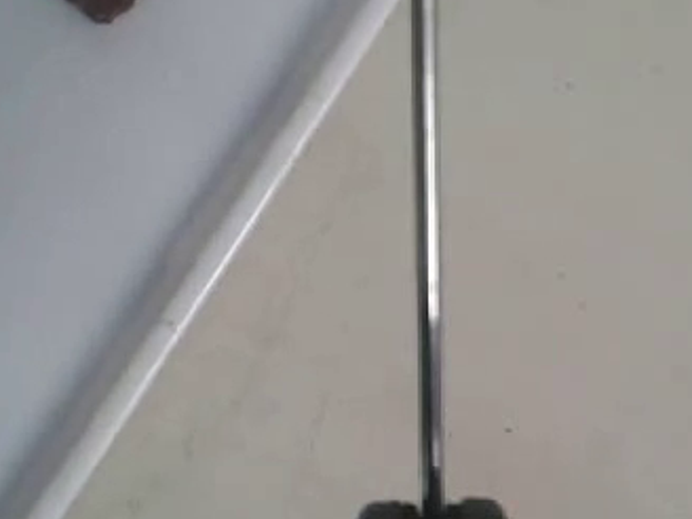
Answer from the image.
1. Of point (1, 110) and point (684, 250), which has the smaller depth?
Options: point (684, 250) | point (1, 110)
point (684, 250)
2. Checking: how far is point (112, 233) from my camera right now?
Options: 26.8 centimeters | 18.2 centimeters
26.8 centimeters
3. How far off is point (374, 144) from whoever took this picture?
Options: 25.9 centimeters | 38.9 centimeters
25.9 centimeters
